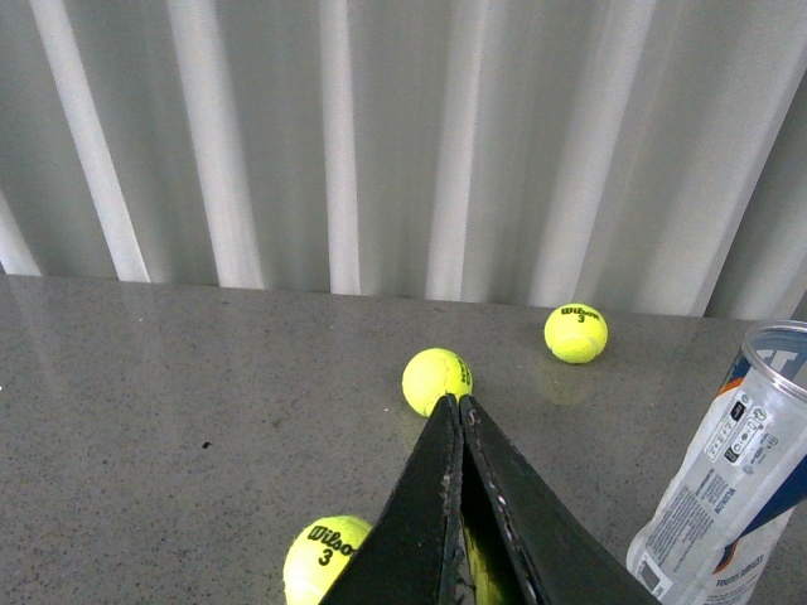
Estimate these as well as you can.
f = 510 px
what depth is the ball @ <575, 330> at
Answer in centimetres.
Answer: 55.0
Compute the norm of the vector from the ball @ <575, 330> to the can @ <701, 553>. Answer in centimetres.
Answer: 29.5
Depth to the can @ <701, 553>, please. Answer in centimetres.
Answer: 28.0
For a two-finger grasp, how wide is the ball @ <575, 330>? Answer in centimetres.
Answer: 6.6
